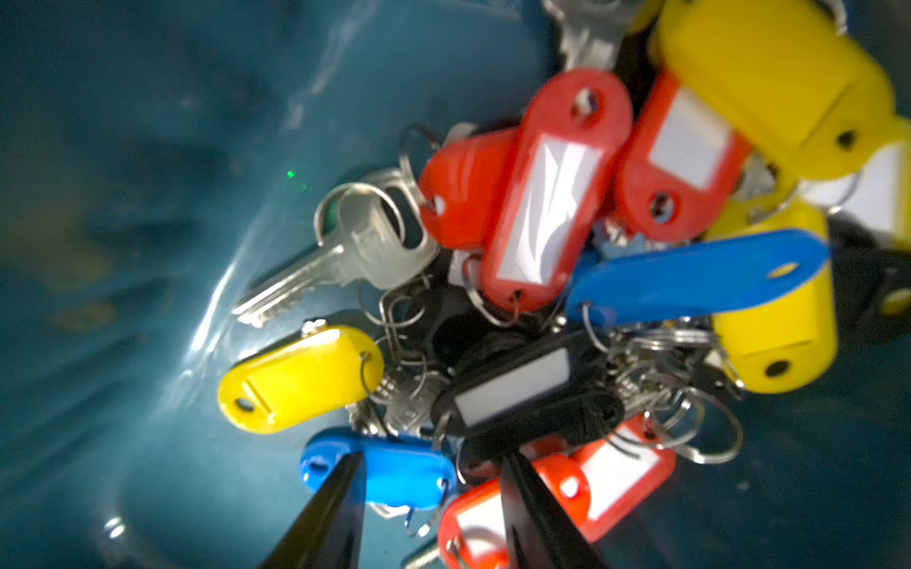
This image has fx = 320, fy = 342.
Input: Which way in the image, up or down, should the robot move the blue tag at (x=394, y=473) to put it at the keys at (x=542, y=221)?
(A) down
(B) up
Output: (B) up
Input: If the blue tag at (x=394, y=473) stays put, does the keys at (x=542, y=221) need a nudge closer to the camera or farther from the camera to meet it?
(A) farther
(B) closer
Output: (A) farther
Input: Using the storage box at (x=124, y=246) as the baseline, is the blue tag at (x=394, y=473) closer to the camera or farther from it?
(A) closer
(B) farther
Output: (B) farther
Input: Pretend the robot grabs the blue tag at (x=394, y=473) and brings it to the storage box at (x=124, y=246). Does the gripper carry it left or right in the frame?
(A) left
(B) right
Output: (A) left
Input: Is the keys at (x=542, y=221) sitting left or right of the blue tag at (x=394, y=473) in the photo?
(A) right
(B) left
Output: (A) right
